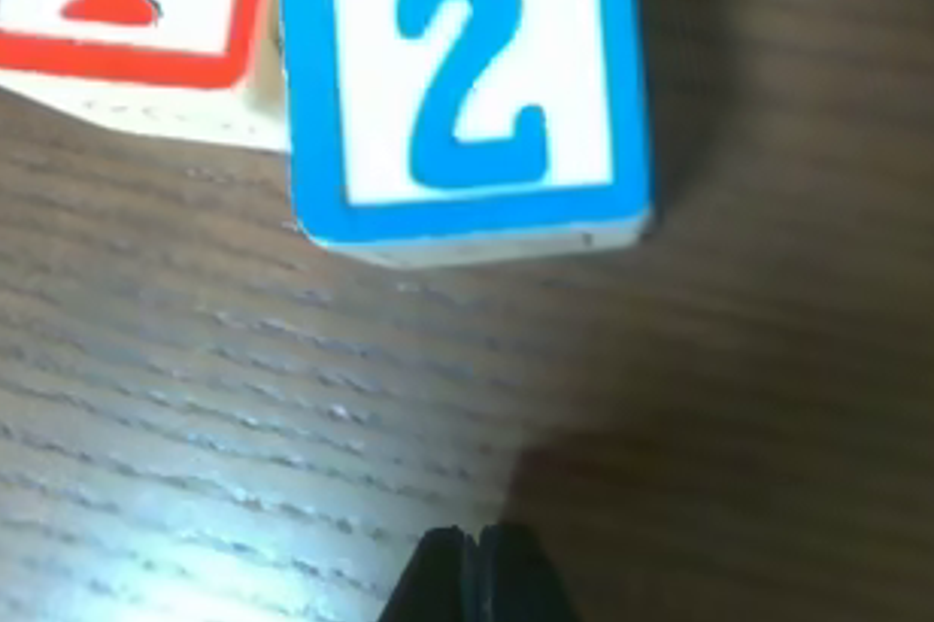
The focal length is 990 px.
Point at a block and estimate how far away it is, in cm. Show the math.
Location: (468, 113)
Edges: (289, 90), (642, 56)
Apparent span = √((642 - 289)² + (90 - 56)²) = 355 px
True span ≈ 2.9 cm
Depth = focal length × true span / apparent span = 990 × 2.9 / 355 = 8.1 cm
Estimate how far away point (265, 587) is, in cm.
11.1
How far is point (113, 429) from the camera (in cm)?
11.5
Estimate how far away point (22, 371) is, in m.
0.117
